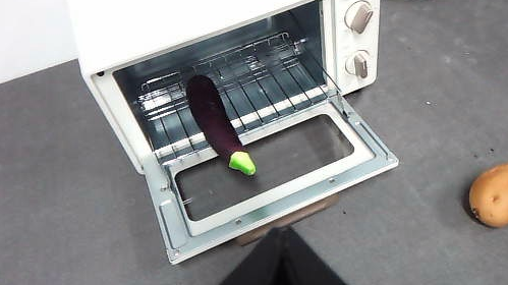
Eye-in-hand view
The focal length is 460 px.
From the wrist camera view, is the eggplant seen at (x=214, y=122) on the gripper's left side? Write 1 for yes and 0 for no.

1

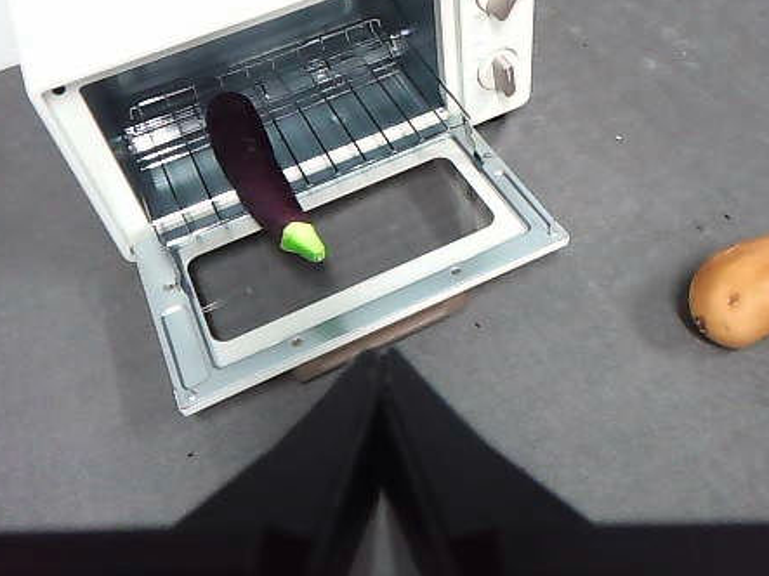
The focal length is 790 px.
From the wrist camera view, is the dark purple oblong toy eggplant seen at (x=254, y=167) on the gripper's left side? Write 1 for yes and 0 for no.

1

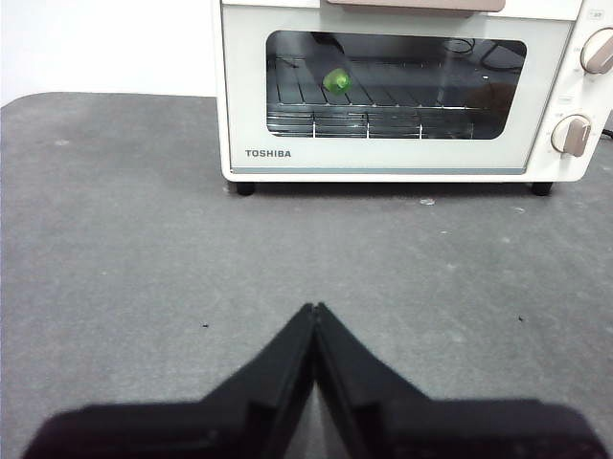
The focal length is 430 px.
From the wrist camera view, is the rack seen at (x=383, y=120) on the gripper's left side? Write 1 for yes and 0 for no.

0

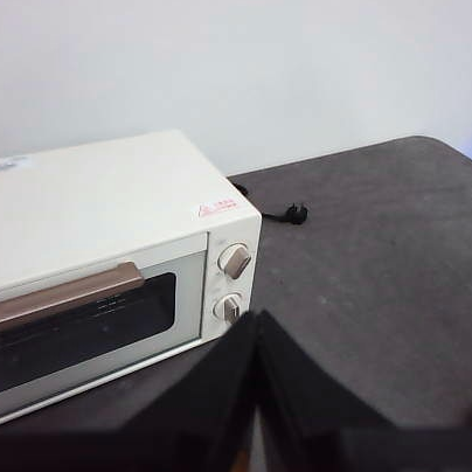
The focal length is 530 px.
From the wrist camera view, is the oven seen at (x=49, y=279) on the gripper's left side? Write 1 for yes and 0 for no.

1

